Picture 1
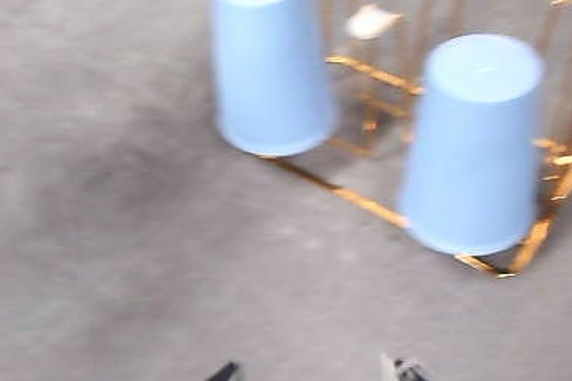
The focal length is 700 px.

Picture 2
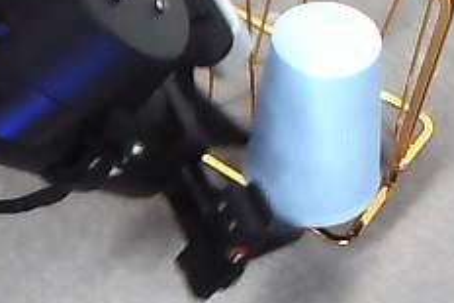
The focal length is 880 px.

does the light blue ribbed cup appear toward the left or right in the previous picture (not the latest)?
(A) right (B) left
A

